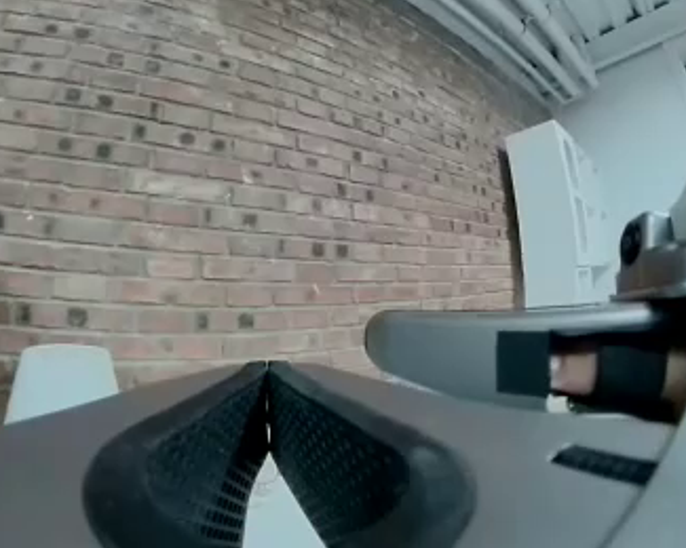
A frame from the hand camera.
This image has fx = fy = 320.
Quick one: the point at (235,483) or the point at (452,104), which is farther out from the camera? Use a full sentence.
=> Measured from the camera, the farther of the point at (452,104) and the point at (235,483) is the point at (452,104).
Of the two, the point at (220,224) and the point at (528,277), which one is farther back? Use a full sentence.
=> Ranking the point at (220,224) and the point at (528,277) by depth, the farther comes out as the point at (528,277).
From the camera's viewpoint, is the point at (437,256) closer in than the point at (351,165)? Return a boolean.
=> False
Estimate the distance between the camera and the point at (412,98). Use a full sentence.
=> Measured from the camera, the point at (412,98) is 114.5 cm away.
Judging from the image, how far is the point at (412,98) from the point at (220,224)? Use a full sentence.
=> The actual distance between the point at (412,98) and the point at (220,224) is close to 92.8 cm.
